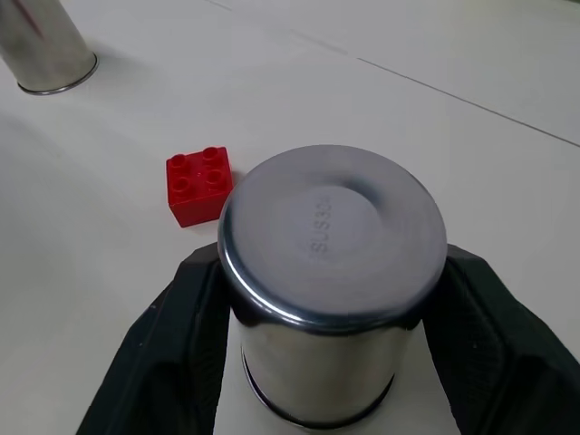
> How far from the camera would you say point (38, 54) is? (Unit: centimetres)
24.9 cm
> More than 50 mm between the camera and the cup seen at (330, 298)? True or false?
True
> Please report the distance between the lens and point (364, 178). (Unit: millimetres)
84 mm
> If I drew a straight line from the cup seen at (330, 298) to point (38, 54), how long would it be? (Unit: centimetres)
28.9 cm
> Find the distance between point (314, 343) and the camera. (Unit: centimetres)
6.6 cm
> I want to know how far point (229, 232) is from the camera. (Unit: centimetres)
7.4 cm
